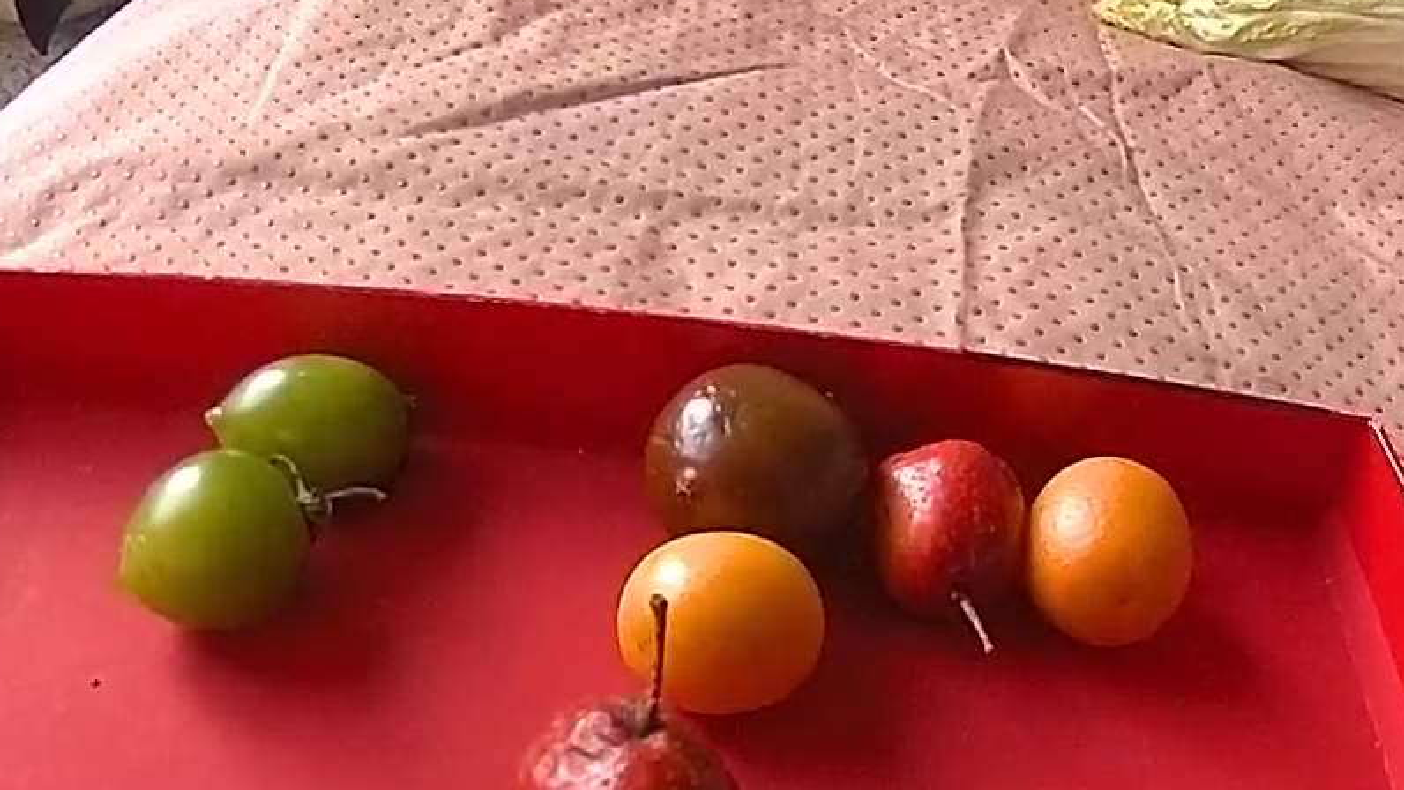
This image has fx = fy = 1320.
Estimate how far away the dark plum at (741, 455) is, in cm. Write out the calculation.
Physical span ≈ 4.0 cm
Endpoints: (648, 436), (868, 481)
Apparent span = √((868 - 648)² + (481 - 436)²) = 225 px
Distance = focal length · physical span / apparent span = 1320 · 4.0 / 225 = 23.5 cm
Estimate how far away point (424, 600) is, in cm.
23.6
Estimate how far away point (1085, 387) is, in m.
0.25
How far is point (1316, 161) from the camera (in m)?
0.36
